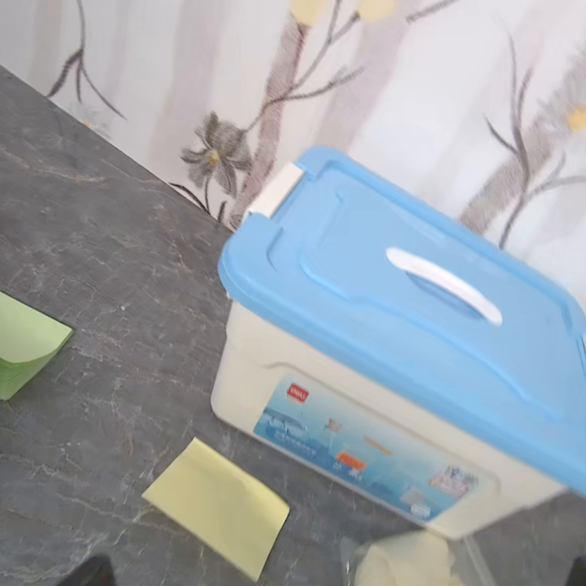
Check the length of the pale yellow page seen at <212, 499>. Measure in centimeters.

roughly 10.6 cm

